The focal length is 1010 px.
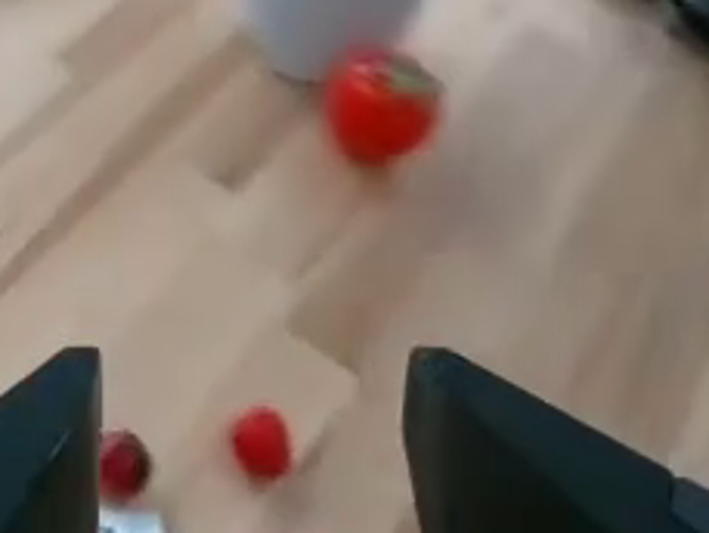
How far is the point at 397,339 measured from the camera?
454mm

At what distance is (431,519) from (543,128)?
49.5cm

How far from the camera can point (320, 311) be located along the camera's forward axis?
44.7cm

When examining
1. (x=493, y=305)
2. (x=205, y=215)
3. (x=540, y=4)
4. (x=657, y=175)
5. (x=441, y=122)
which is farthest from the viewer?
(x=540, y=4)

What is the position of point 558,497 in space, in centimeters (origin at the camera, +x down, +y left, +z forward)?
(1.7, -1.4, 7.7)

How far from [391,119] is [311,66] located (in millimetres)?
61

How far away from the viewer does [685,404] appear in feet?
1.622

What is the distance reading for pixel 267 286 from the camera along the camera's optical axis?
444mm

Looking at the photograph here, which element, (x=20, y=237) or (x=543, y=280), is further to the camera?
(x=543, y=280)

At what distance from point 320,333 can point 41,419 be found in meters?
0.358

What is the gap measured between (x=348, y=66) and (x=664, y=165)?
203mm

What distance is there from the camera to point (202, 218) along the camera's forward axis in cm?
45.2

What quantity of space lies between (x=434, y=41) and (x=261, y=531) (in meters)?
0.319

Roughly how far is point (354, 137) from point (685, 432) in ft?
0.658

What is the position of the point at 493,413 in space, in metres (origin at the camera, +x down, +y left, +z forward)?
(0.013, -0.012, 0.092)

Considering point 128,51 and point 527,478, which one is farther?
point 128,51

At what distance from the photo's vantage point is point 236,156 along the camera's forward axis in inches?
18.93

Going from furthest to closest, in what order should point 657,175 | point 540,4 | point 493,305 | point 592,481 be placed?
point 540,4 → point 657,175 → point 493,305 → point 592,481

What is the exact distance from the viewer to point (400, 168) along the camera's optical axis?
0.518 meters

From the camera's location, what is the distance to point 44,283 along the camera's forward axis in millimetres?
402

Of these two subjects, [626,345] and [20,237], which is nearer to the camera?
[20,237]

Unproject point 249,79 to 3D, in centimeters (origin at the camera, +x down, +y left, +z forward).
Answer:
(-9.7, 5.5, 51.4)

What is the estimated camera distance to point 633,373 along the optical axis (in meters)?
0.494
